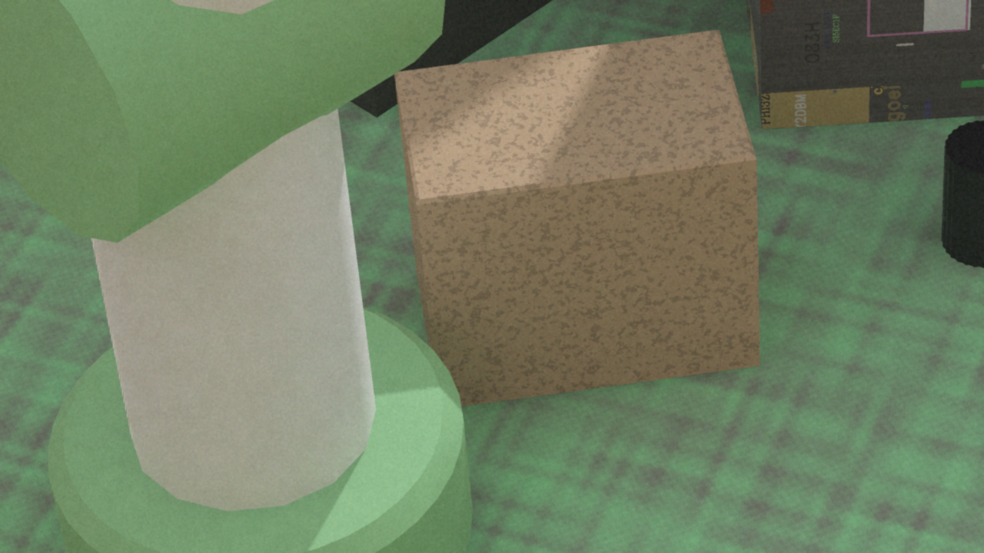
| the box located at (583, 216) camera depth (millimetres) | 701 |
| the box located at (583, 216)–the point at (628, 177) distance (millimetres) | 14 |
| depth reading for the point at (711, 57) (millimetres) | 721 |
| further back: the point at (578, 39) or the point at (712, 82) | point at (578, 39) |
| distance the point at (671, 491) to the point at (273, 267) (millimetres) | 126 |
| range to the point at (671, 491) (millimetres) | 711 |
